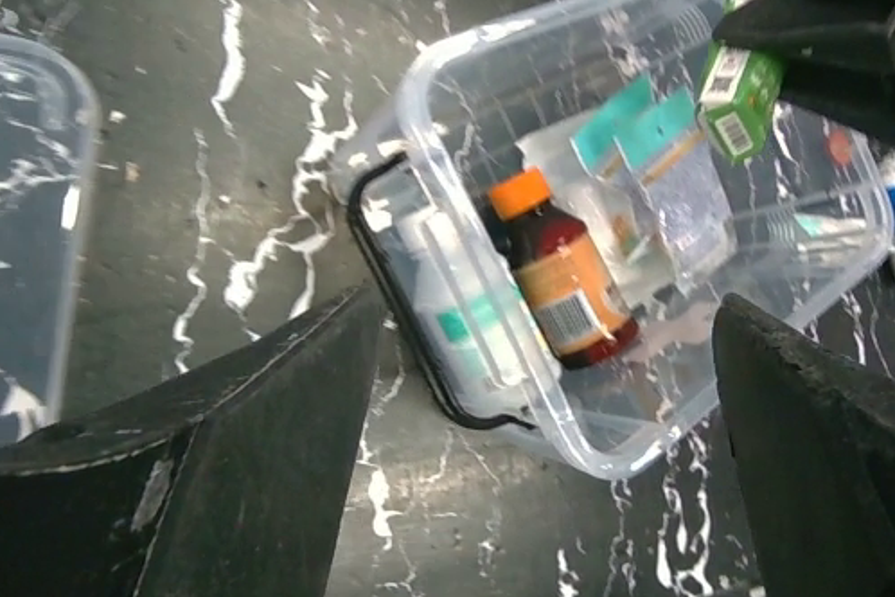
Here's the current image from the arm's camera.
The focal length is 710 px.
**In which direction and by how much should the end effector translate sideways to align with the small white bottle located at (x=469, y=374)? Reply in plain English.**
It's 3.6 centimeters to the left.

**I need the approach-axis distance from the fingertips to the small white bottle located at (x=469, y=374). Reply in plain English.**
Looks like 7.2 centimeters.

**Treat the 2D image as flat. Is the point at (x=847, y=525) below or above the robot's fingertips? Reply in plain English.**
In the 2D image, the point at (x=847, y=525) is below the robot's fingertips.

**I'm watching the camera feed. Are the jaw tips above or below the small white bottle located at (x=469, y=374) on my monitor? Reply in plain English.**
The jaw tips appear above the small white bottle located at (x=469, y=374) in the shot.

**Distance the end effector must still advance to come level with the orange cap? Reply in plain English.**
14.6 centimeters in the pointing direction.

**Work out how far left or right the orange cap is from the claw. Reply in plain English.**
Roughly 1.3 centimeters to the left.

